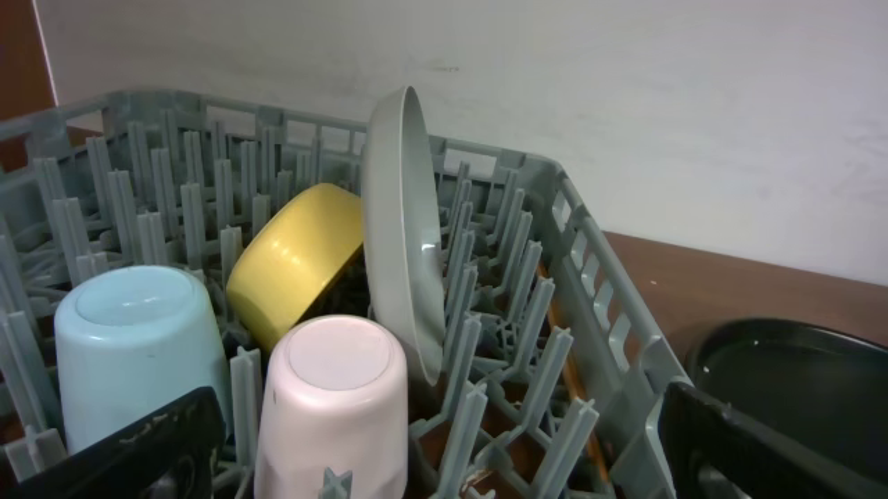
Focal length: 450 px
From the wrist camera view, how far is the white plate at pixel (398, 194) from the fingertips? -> 125 mm
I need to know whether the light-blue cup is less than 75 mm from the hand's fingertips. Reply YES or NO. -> NO
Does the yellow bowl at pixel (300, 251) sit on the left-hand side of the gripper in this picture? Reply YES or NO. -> YES
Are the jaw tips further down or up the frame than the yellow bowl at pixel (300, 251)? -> down
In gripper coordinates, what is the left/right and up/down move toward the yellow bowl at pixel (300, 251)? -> left by 81 mm, down by 39 mm
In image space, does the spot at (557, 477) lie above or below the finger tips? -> below
